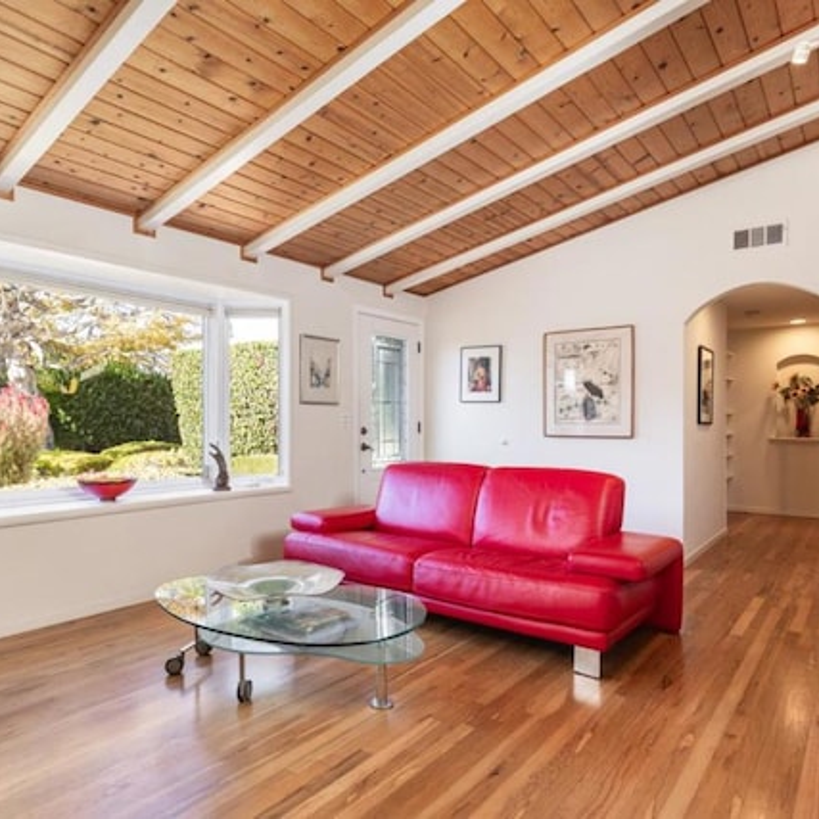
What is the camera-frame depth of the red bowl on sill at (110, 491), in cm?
387.1
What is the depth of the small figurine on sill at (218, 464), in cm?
453.9
